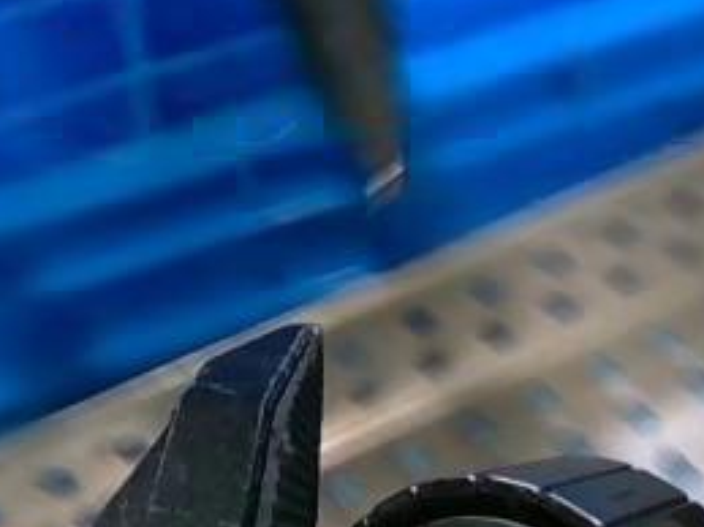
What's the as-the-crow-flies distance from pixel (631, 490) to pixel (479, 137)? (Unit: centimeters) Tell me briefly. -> About 13.1 cm apart.
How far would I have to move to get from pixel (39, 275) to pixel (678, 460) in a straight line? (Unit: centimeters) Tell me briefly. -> I get 12.4 cm.
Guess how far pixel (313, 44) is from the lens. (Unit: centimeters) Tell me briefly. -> I'd estimate 13.0 cm.
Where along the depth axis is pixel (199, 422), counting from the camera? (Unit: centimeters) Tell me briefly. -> I'd estimate 8.0 cm.
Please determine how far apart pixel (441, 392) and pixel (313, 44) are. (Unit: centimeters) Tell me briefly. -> They're about 9.5 cm apart.
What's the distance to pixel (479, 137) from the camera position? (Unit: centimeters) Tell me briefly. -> Its depth is about 20.9 cm.
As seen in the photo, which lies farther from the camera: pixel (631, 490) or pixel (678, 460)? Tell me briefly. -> It's pixel (678, 460).
